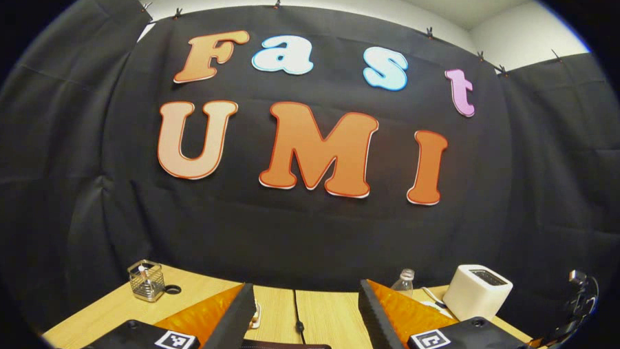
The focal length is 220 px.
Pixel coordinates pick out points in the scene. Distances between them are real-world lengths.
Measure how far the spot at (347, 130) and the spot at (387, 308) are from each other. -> ~63.9 centimetres
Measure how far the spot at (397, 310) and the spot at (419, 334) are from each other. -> ~3.0 centimetres
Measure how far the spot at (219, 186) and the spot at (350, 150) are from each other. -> ~43.3 centimetres
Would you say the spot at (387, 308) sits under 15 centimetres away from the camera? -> Yes
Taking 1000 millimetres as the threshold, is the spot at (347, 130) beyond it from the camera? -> No
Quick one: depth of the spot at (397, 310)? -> ~9.1 centimetres
